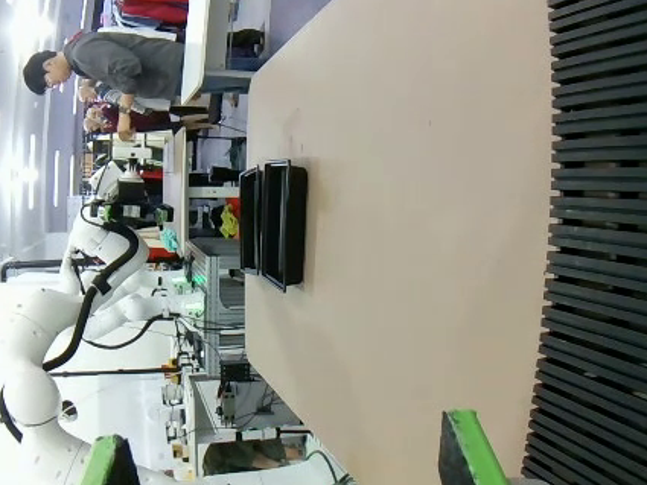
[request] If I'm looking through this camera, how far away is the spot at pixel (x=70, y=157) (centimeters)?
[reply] 734.1
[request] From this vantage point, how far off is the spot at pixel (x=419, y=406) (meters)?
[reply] 0.476
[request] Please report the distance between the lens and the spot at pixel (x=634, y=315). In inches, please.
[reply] 9.5
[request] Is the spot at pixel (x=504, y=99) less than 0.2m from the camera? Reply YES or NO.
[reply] NO
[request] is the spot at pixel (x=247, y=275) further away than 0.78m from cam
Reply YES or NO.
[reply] YES
